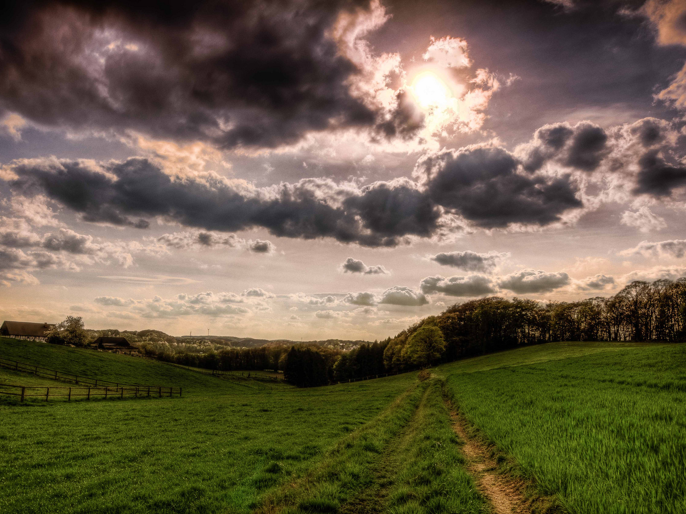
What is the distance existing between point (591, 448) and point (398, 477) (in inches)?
203

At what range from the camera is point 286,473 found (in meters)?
11.0

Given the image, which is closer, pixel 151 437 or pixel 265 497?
pixel 265 497

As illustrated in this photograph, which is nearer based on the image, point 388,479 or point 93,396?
point 388,479

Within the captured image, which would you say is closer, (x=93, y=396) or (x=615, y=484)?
(x=615, y=484)

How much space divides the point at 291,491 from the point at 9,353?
7130 cm

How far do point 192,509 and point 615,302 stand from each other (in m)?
101

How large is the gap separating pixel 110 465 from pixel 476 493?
45.6 ft

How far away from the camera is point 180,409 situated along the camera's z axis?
29.4 meters

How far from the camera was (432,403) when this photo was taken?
932 inches

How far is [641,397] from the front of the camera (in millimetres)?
14616

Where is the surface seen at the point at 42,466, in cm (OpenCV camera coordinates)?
(-1205, 841, 1211)

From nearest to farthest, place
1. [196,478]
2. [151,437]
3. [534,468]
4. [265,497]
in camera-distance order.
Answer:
1. [534,468]
2. [265,497]
3. [196,478]
4. [151,437]

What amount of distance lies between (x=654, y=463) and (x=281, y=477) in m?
10.0

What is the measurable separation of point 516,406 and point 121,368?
7146cm

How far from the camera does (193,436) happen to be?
1772cm

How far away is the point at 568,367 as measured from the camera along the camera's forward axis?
34097mm

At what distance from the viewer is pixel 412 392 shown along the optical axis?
34.3m

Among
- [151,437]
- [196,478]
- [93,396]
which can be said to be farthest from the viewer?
[93,396]

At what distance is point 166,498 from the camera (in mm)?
8998

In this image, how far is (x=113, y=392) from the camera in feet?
127

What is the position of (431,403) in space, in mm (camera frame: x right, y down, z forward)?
(6936, 11604, 24142)

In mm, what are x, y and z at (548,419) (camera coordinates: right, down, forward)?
(8043, 6406, 12047)
